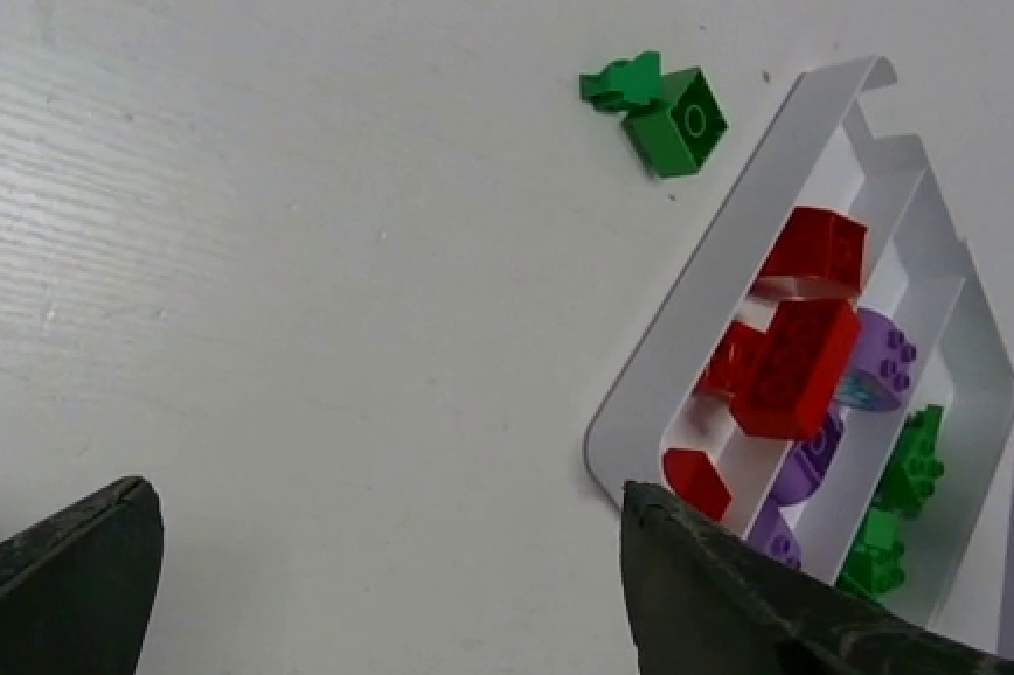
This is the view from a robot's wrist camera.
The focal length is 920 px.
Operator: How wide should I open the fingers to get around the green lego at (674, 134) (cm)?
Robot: 4.0cm
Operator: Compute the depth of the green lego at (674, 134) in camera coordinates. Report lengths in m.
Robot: 0.370m
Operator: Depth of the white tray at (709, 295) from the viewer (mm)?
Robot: 391mm
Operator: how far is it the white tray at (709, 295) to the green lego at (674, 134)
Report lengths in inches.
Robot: 2.7in
